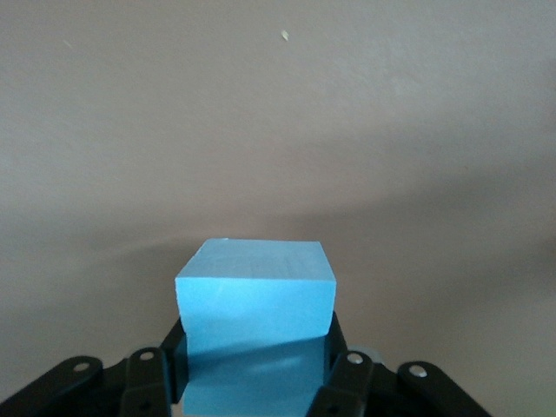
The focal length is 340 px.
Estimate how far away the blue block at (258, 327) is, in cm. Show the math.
Physical size ≈ 5.6 cm
Edges: (184, 326), (328, 328)
Size in the image = √((328 - 184)² + (328 - 326)²) = 144 px
Distance = focal length · physical size / size in the image = 340 · 5.6 / 144 = 13.2 cm
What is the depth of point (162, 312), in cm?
26.2
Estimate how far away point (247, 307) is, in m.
0.128
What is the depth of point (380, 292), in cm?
29.9
